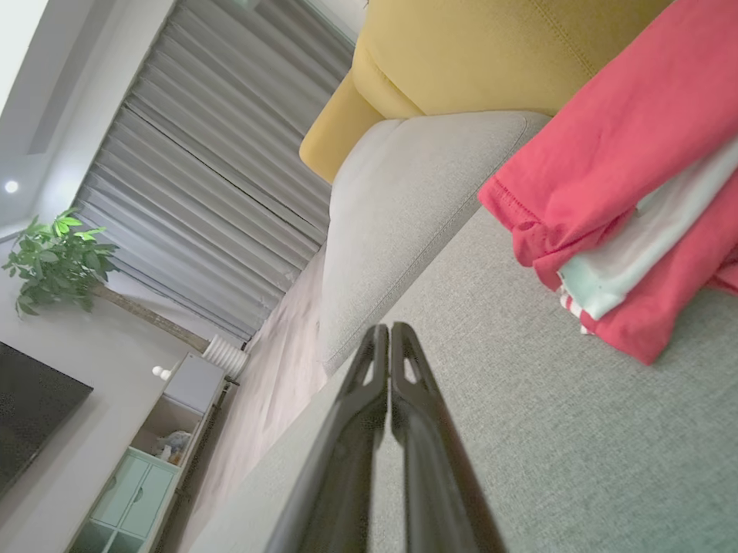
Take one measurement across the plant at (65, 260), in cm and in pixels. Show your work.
Real size ~ 82.9 cm
Endpoints: (3, 265), (113, 257)
Size in the image = sqrt((113 - 3)**2 + (265 - 257)**2) = 110 px
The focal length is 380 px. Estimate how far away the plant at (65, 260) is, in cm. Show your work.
Depth = focal length * real size / size in the image = 380 * 82.9 / 110 = 286.4 cm
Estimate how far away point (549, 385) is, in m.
0.190
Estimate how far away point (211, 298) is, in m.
3.910
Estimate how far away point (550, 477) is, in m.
0.166
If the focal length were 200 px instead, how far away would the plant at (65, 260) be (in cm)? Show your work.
Depth = focal length * real size / size in the image = 200 * 82.9 / 110 = 150.7 cm
